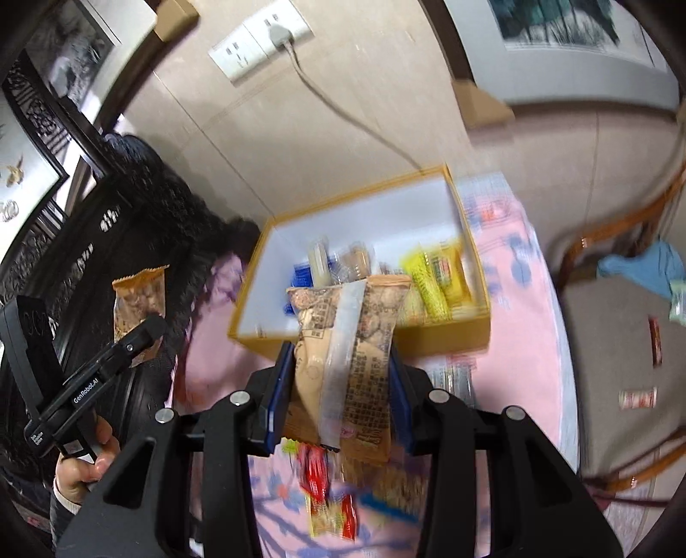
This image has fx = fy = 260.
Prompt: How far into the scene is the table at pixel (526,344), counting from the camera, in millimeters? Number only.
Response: 260

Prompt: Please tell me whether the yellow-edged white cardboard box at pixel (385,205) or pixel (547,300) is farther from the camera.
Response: yellow-edged white cardboard box at pixel (385,205)

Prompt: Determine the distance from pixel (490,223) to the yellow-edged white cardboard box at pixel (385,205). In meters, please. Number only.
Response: 0.18

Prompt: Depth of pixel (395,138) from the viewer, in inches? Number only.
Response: 17

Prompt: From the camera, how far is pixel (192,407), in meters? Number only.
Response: 0.43

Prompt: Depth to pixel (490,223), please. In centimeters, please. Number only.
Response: 38

